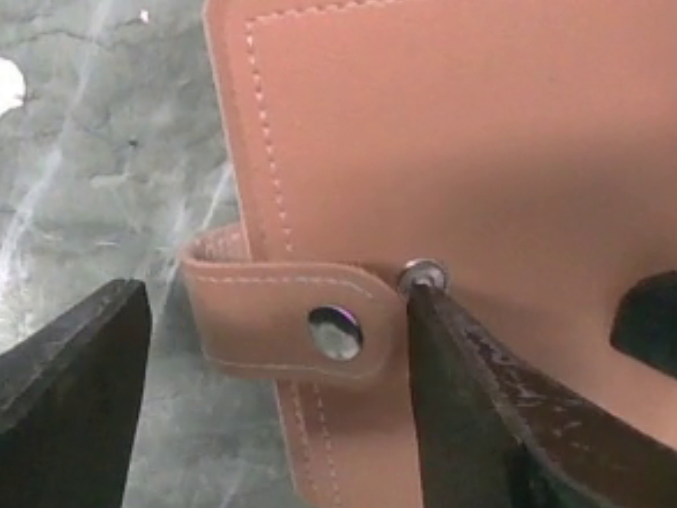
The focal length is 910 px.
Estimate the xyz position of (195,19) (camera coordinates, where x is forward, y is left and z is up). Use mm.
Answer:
(153, 25, 40)

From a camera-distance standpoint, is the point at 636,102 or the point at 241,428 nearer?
the point at 636,102

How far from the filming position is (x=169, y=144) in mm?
159

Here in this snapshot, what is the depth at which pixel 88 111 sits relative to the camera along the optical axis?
15.5 centimetres

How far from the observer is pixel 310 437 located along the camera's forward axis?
6.50 inches

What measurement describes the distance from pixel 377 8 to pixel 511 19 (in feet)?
0.068

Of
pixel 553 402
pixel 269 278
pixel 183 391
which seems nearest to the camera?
pixel 553 402

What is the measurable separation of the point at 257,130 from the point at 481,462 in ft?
0.231

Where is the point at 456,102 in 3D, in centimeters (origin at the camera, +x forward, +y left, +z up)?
(14.1, -1.8, 2.4)

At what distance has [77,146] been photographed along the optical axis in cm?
15.6

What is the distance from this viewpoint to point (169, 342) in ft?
0.563

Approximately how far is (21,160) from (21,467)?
8.4 cm

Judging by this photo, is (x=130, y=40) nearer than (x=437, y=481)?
No

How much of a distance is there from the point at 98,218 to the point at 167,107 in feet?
0.078

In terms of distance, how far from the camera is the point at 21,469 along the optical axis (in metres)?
0.085

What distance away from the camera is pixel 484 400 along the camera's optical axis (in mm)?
97

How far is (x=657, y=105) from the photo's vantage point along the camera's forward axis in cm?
14.6

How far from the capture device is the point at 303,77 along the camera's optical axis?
13.8 cm

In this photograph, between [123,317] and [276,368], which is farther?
[276,368]

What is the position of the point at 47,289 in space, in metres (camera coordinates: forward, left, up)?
(0.164, 0.053, -0.006)

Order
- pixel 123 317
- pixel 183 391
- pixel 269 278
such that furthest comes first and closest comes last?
pixel 183 391 > pixel 269 278 > pixel 123 317

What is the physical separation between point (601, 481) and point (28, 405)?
0.056 meters

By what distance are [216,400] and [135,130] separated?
5.5 centimetres
